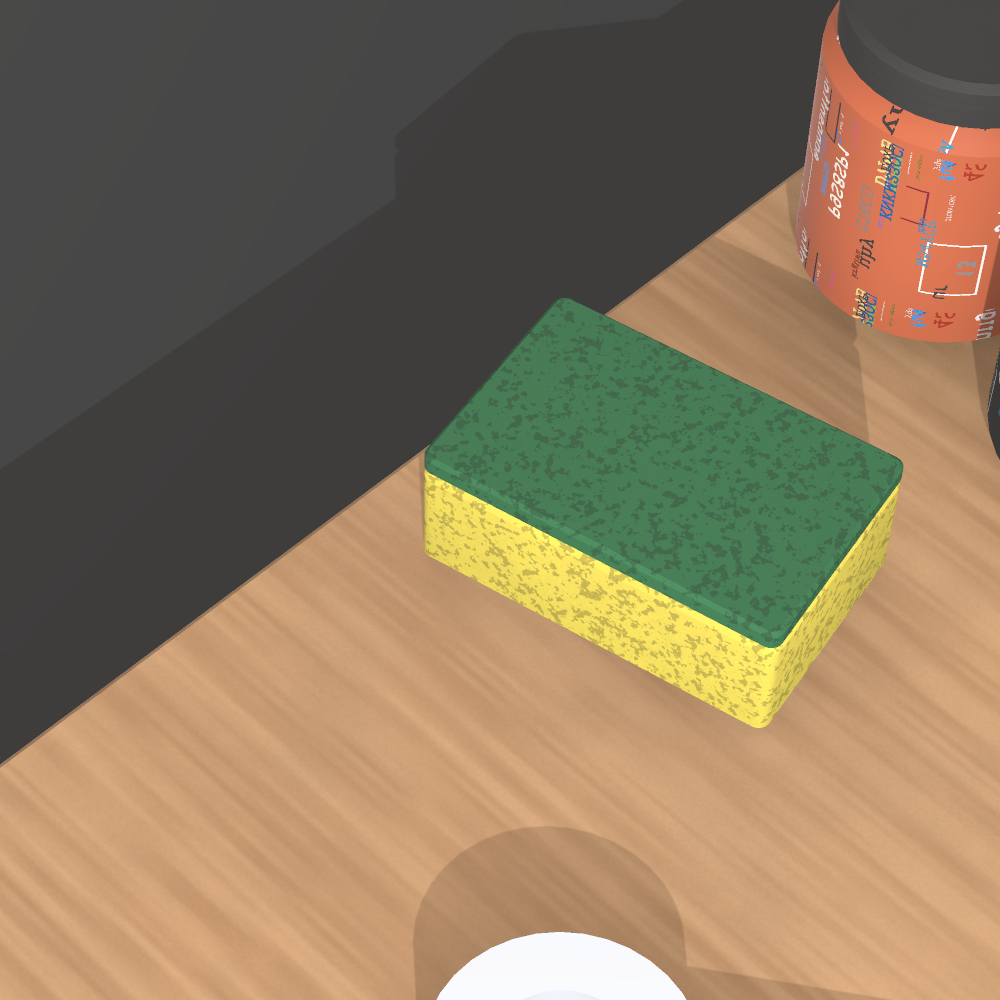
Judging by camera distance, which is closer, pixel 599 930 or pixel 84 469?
pixel 599 930

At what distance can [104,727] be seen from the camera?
0.71 meters

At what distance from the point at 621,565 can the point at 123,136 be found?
8.18 inches

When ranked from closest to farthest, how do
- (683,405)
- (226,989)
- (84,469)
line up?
(226,989)
(683,405)
(84,469)

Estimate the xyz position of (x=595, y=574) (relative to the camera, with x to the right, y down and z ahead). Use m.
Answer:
(0.023, 0.018, 0.707)

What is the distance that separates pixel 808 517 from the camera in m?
0.71

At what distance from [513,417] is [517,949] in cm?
13.8

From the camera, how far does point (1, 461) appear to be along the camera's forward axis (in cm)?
85.8

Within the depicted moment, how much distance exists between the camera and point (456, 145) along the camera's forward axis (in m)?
0.94

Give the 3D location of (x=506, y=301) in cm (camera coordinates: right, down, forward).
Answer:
(0.2, -6.9, 102.4)

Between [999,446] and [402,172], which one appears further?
[402,172]

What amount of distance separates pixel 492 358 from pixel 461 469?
0.33 metres

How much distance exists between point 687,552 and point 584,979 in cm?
10.8

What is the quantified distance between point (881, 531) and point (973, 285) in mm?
82

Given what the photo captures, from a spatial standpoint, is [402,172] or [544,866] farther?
[402,172]

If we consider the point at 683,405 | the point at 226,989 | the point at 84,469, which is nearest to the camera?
the point at 226,989

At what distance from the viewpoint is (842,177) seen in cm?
76.3

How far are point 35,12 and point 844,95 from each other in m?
0.21

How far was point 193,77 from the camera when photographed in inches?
32.23

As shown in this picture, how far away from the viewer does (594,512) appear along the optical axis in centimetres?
70.5

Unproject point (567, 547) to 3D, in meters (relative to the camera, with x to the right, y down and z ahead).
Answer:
(0.016, 0.011, 0.708)

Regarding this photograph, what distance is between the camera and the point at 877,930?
0.68m

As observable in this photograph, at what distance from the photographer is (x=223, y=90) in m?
0.83
